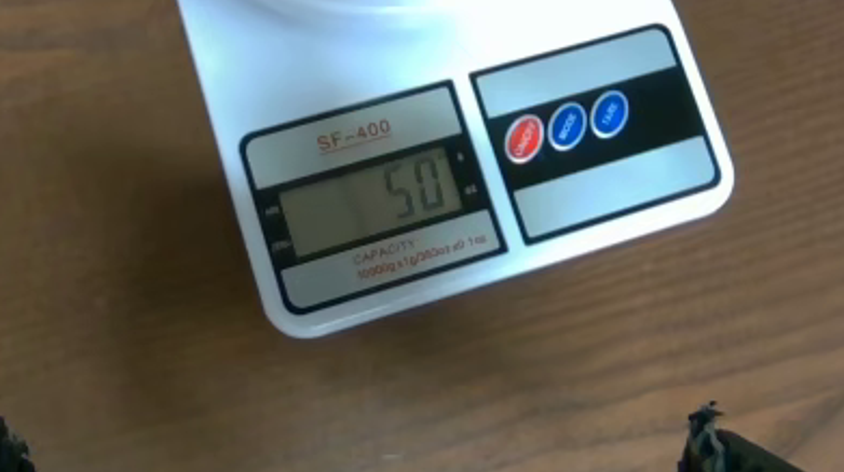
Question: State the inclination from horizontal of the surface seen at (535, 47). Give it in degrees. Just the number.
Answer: 5

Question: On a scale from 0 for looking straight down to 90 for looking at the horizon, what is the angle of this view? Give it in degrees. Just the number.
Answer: 16

